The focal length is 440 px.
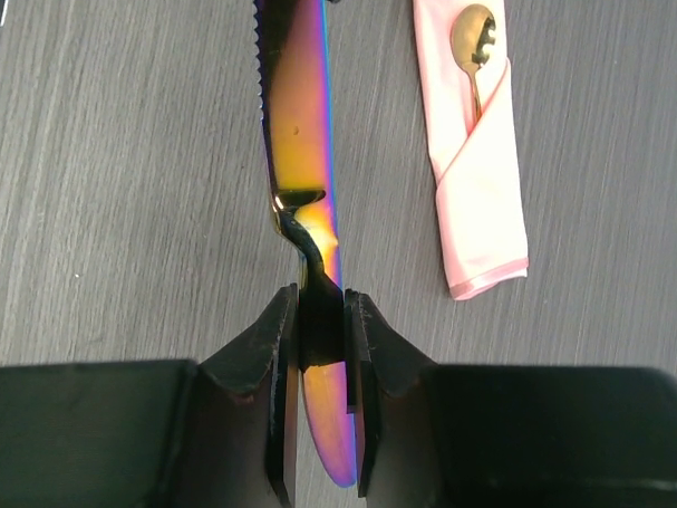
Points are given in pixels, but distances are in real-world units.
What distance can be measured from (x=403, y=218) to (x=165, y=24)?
20.5 centimetres

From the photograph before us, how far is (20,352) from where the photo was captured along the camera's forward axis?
24.1 centimetres

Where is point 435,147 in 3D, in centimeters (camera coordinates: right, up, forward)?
(7.5, 8.2, 33.6)

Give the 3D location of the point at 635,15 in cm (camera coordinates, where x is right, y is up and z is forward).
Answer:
(29.7, 23.9, 43.3)

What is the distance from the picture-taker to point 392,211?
0.332 metres

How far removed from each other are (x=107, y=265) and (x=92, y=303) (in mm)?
24

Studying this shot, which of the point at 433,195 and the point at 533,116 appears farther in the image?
the point at 533,116

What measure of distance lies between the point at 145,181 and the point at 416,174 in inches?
7.64

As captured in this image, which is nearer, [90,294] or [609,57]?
[90,294]

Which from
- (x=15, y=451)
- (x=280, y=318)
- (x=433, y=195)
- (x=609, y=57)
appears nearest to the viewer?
(x=15, y=451)

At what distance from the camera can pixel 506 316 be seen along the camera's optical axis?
15.19 inches

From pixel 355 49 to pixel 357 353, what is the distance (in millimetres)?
275

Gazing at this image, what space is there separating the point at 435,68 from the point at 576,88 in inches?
6.67

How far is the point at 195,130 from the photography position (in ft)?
0.891

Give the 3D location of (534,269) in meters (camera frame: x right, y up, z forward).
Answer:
(0.178, -0.014, 0.396)

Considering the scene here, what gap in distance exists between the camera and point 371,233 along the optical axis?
32.7 cm

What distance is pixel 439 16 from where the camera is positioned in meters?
0.322

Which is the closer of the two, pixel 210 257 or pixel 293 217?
pixel 293 217

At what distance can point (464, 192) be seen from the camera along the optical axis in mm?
335

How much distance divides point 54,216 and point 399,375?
242mm

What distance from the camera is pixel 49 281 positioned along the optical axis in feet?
0.803

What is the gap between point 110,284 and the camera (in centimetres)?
25.8

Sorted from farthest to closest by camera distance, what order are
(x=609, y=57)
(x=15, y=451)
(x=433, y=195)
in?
(x=609, y=57), (x=433, y=195), (x=15, y=451)
